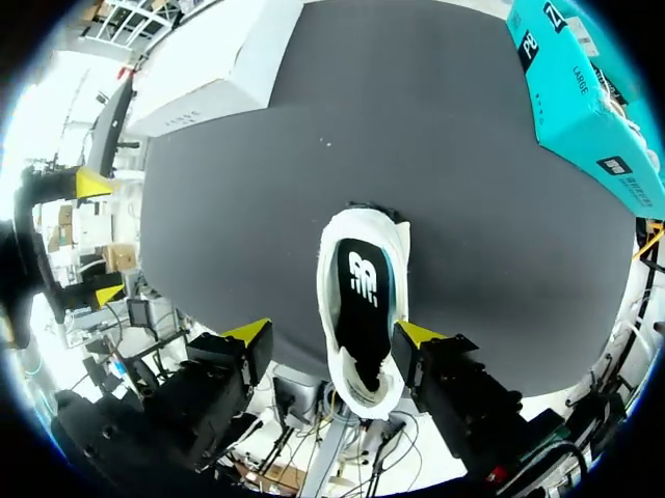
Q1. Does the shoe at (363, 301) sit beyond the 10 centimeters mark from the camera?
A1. Yes

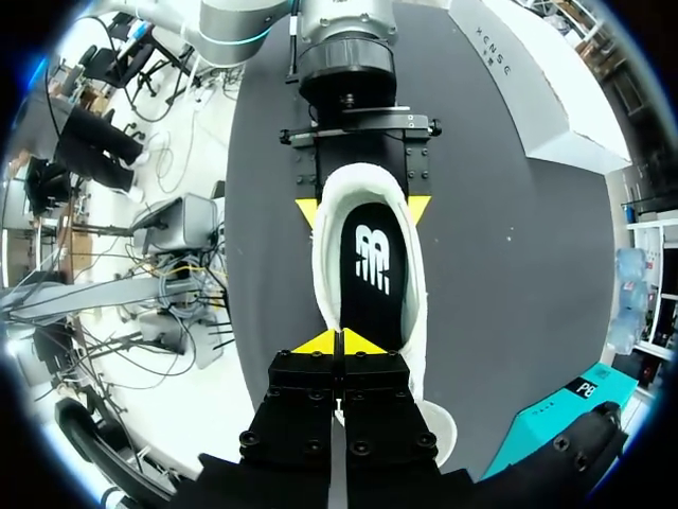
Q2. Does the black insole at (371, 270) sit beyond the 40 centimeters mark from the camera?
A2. No

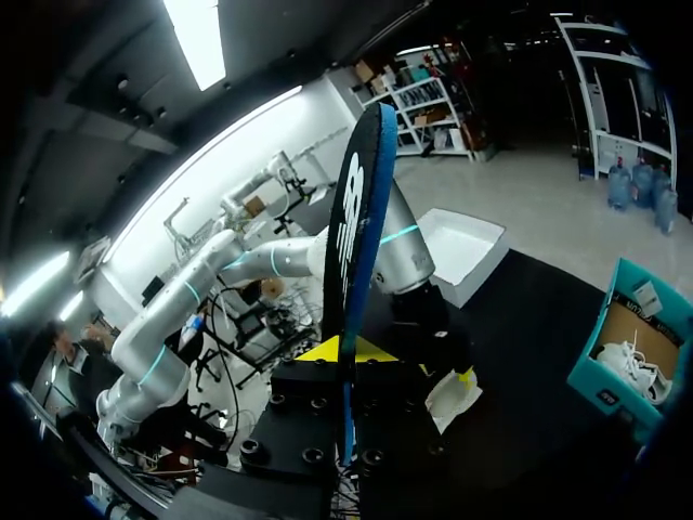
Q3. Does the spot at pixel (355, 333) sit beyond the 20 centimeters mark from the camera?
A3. No

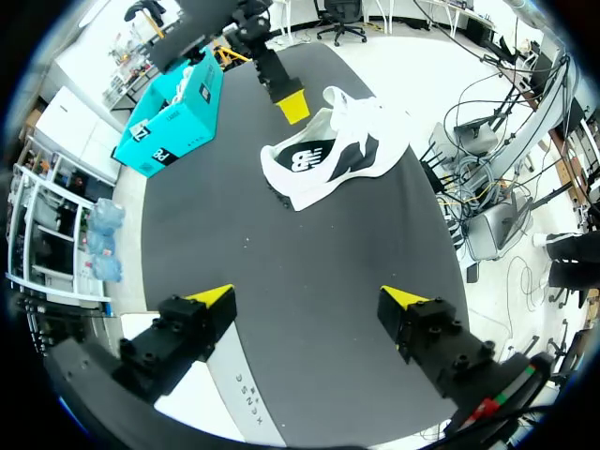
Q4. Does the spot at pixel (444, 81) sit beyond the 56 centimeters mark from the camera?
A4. Yes

